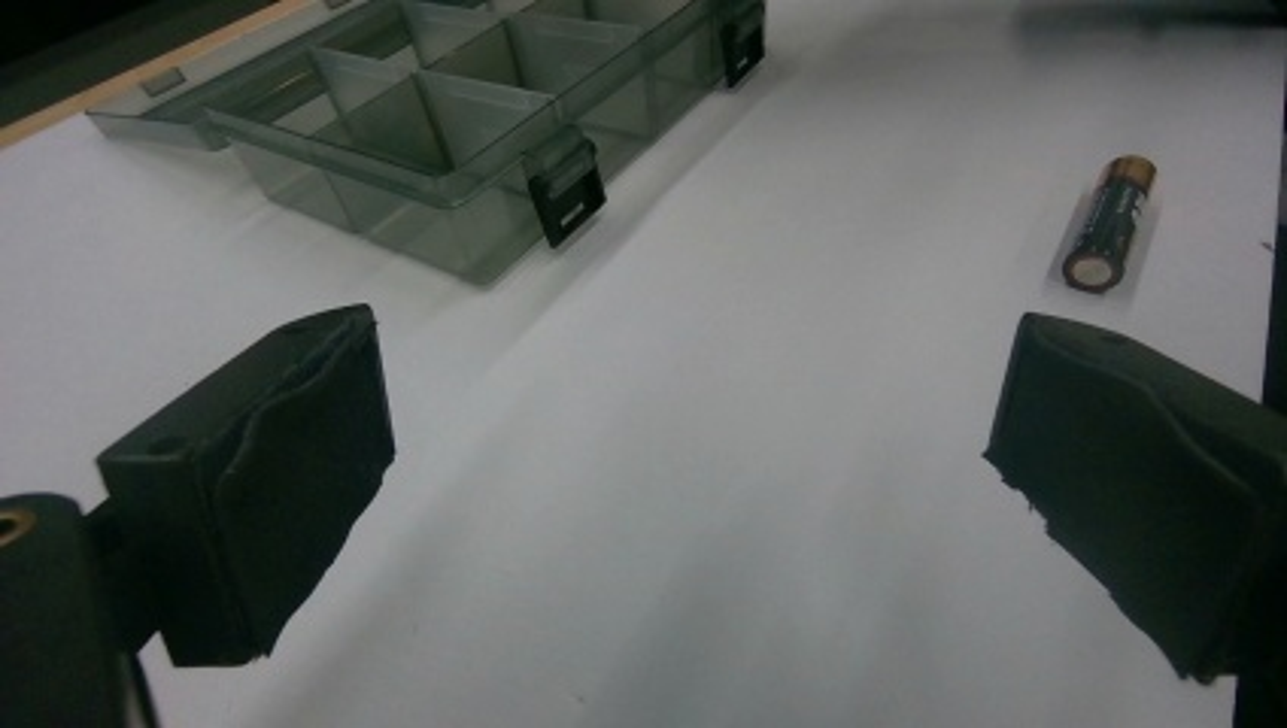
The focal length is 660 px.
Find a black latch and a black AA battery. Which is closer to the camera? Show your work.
Black latch: at (560, 165), depth: about 20.0 cm
Black AA battery: at (1097, 259), depth: about 17.2 cm
Compare the depths: 17.2 < 20.0
Closer: black AA battery
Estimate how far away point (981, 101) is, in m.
0.252
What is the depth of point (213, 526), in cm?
6.4
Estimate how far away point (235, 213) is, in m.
0.260
